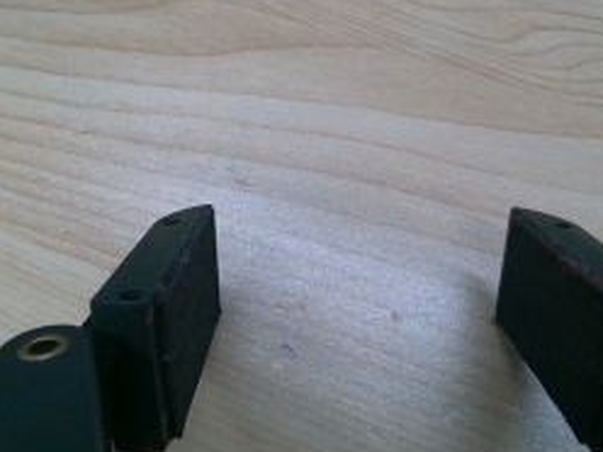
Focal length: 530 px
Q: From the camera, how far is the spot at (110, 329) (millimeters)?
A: 62 mm
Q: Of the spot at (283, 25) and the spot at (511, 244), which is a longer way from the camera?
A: the spot at (283, 25)
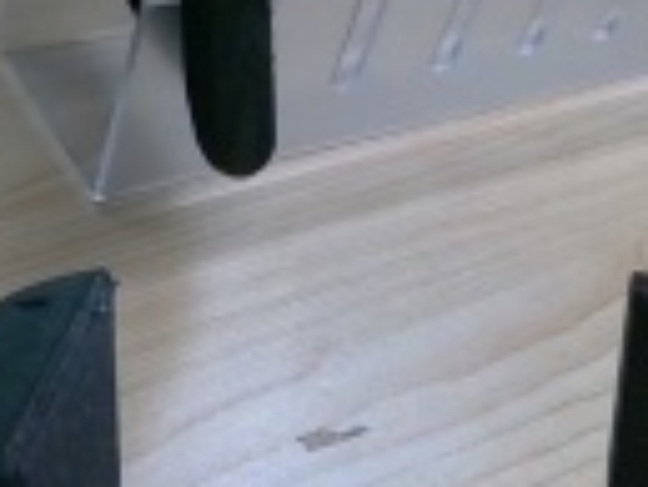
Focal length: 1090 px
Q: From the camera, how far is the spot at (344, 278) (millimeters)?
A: 302 mm
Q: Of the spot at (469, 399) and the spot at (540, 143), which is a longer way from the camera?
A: the spot at (540, 143)
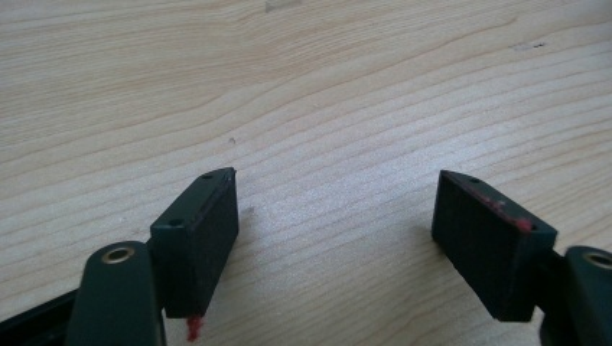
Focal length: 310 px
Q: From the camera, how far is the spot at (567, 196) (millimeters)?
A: 114 mm
